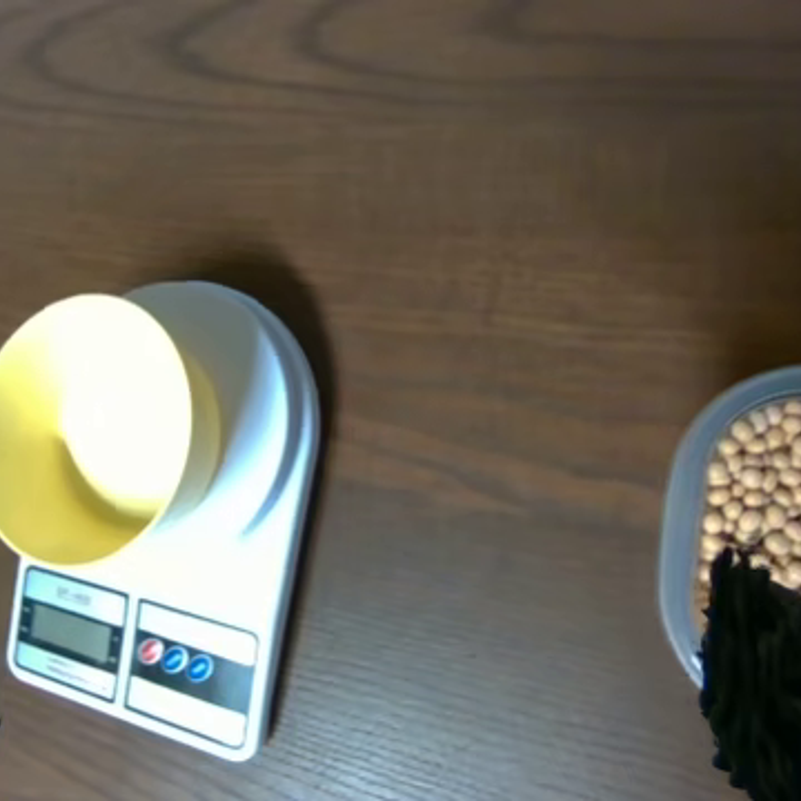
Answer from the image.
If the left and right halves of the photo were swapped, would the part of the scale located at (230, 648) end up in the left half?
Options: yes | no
no
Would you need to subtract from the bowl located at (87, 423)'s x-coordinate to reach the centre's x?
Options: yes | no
no
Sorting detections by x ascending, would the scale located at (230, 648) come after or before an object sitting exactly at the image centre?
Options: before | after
before
